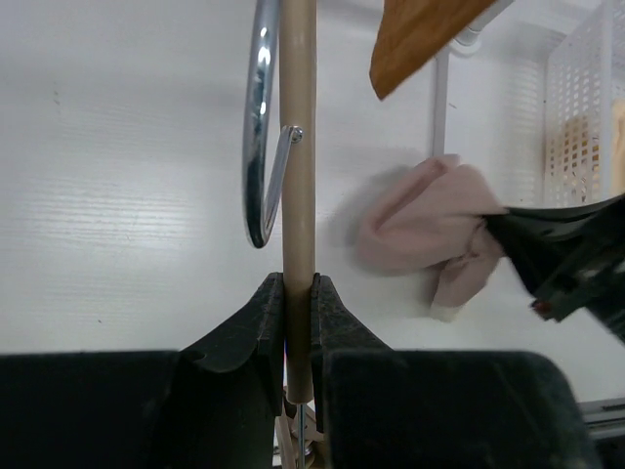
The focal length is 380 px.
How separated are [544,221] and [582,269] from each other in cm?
5.4

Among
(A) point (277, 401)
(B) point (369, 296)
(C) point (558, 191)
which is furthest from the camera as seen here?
(C) point (558, 191)

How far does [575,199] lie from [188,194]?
418mm

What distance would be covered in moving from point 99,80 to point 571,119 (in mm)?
502

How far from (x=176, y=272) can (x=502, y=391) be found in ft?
1.104

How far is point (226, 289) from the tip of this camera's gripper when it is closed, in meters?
0.219

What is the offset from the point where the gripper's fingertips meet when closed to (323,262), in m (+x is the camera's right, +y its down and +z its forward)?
(0.014, 0.006, 0.237)

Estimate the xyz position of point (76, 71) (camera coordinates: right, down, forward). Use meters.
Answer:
(-0.203, -0.143, 0.321)

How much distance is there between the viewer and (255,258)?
36.3 cm

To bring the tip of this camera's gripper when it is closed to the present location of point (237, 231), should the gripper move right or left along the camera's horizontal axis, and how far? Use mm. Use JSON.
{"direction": "left", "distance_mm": 67}

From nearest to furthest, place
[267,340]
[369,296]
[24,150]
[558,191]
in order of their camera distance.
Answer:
[267,340] < [24,150] < [369,296] < [558,191]

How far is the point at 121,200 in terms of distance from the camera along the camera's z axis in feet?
1.072

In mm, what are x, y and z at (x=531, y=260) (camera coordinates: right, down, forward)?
(164, 15, 288)

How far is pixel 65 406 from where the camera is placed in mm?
32

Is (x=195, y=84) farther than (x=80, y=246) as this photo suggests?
Yes

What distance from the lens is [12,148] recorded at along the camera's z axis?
0.992 feet

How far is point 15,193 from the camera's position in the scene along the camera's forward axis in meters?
0.301

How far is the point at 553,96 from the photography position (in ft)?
1.595

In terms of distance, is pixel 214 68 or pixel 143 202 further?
pixel 214 68

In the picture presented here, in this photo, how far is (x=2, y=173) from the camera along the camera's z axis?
299 millimetres

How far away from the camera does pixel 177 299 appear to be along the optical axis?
1.107ft

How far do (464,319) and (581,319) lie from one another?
19.7 cm

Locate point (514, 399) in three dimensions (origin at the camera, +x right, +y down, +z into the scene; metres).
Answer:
(0.017, 0.013, 0.032)

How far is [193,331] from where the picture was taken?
1.116ft

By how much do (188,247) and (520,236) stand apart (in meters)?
0.276

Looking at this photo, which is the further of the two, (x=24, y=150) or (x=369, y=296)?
(x=369, y=296)

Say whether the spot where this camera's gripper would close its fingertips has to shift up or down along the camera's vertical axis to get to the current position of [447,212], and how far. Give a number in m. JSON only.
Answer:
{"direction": "up", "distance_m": 0.040}
